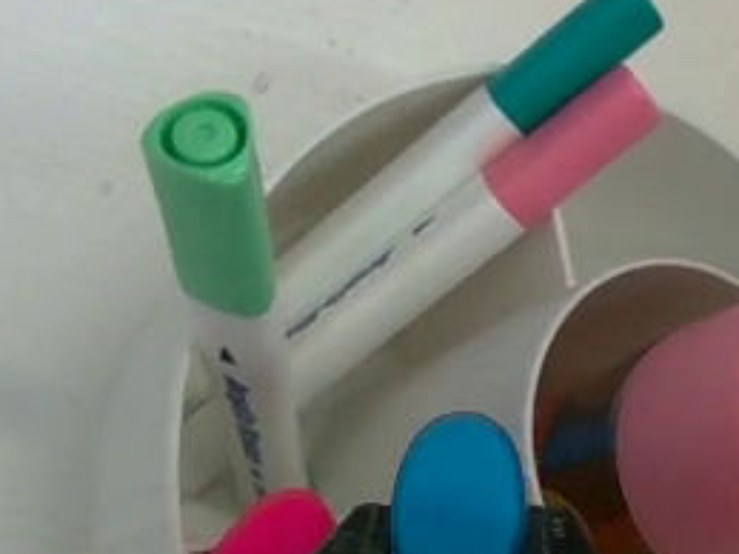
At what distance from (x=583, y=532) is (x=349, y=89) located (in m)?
0.186

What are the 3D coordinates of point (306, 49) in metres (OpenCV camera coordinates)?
(-0.015, -0.057, 0.296)

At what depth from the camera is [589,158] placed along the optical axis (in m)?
0.162

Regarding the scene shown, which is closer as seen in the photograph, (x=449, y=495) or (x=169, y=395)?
(x=449, y=495)

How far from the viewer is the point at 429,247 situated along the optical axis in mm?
171

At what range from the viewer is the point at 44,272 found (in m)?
0.253

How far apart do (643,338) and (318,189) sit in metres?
0.058

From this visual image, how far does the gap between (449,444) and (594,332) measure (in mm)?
48

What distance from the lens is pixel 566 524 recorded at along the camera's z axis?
134mm

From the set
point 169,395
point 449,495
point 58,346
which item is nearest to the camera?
point 449,495

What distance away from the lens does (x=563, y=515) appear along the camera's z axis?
139mm

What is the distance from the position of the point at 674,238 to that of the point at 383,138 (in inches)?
2.77

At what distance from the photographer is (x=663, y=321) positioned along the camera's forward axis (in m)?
0.174

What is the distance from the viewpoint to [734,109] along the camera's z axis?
353 mm

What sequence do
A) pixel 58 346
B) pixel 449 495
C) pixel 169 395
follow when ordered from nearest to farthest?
1. pixel 449 495
2. pixel 169 395
3. pixel 58 346

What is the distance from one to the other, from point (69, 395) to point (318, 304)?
92 millimetres

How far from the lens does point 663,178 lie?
22.1 cm

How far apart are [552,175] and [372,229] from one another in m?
0.029

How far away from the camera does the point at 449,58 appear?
0.314 m

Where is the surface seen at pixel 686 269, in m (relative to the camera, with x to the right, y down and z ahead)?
(0.047, -0.001, 0.164)

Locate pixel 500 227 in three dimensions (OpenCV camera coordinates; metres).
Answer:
(0.020, -0.007, 0.168)
